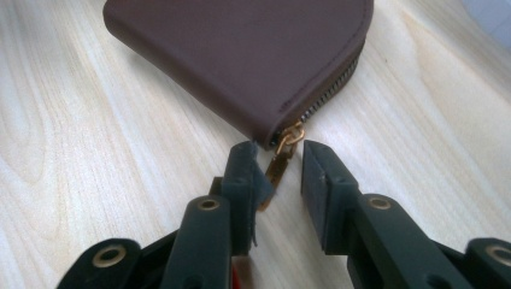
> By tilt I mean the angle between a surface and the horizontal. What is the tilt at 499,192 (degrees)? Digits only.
0
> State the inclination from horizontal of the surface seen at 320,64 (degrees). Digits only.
1
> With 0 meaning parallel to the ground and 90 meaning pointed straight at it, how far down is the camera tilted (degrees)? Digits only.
73
